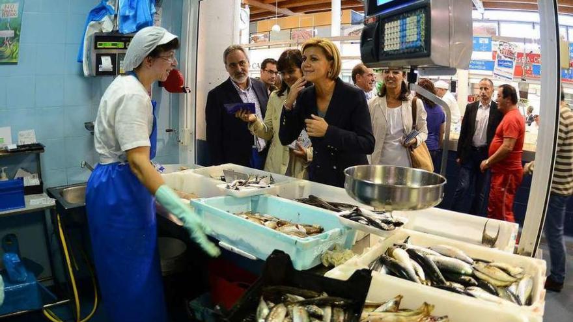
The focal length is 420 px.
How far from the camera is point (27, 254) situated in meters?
3.79

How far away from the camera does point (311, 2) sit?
428 inches

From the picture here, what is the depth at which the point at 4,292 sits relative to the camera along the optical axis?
10.2ft

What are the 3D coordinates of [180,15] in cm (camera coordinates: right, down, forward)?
(-114, -156, 453)

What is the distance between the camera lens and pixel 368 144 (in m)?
2.67

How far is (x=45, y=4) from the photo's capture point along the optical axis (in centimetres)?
368

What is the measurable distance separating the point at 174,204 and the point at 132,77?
2.49ft

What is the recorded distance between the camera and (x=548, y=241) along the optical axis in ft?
13.4

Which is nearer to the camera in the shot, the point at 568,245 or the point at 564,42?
the point at 564,42

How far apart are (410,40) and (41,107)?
3336 millimetres

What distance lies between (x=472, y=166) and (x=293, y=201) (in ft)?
13.5

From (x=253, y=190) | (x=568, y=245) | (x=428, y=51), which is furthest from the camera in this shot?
(x=568, y=245)

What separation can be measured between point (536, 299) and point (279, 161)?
2294mm

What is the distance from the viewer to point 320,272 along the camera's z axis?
1.86 m

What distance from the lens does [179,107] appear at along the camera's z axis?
4641 mm

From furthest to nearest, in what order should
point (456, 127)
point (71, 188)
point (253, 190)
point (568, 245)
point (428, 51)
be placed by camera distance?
point (456, 127), point (568, 245), point (71, 188), point (253, 190), point (428, 51)

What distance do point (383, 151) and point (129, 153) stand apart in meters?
2.34

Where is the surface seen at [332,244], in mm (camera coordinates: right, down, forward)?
(212, 386, 1950)

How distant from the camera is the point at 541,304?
146 centimetres

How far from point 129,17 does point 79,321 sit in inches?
103

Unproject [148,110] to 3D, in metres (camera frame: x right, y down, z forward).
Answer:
(-0.76, -0.28, 2.33)

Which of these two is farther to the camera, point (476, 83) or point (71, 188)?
point (476, 83)

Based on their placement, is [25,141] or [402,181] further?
[25,141]
